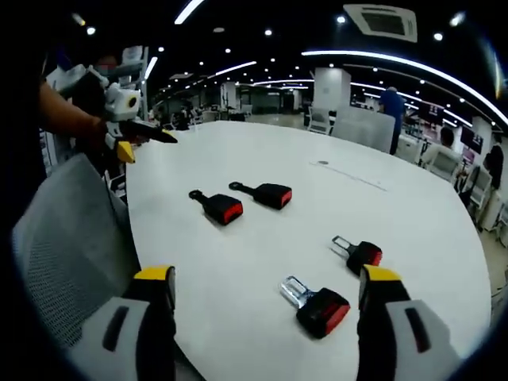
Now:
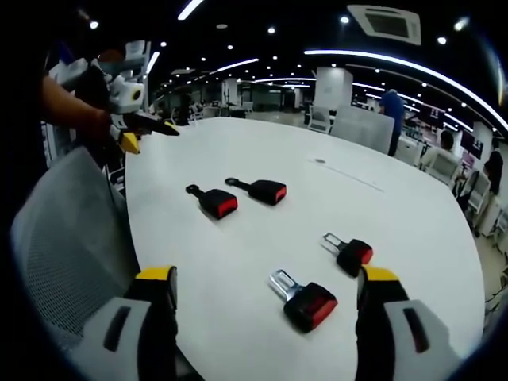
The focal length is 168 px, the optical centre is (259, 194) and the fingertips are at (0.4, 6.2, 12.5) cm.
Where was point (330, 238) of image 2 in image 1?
[339, 241]
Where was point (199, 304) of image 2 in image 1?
[205, 311]
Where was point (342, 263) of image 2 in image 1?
[352, 266]
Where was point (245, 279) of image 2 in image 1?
[254, 286]
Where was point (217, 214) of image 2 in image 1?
[222, 220]
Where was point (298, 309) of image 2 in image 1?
[310, 316]
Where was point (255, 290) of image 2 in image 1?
[264, 297]
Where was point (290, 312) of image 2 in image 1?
[302, 319]
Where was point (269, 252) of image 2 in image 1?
[277, 257]
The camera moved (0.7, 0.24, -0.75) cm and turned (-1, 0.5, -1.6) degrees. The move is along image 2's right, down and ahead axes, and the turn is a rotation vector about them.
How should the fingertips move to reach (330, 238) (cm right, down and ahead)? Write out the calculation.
Same point in image 1: (339, 241)
Lens distortion: too large to triangulate
Depth ≈ 25.3 cm
Right of the camera ≈ 11.8 cm
Down from the camera ≈ 7.3 cm
From the fingertips = (right, down, depth) − fingertips = (11.8, 7.3, 25.3) − (0.4, 6.2, 12.5) = (11.4, 1.1, 12.8) cm
Is that point where the fingertips would close? no
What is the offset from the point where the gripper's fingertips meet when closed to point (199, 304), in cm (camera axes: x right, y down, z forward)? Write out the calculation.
Same point in image 1: (205, 311)
Lens distortion: too large to triangulate
Depth ≈ 16.0 cm
Right of the camera ≈ -7.1 cm
Down from the camera ≈ 13.2 cm
From the fingertips = (right, down, depth) − fingertips = (-7.1, 13.2, 16.0) − (0.4, 6.2, 12.5) = (-7.5, 7.0, 3.5) cm
Is that point where the fingertips would close? no
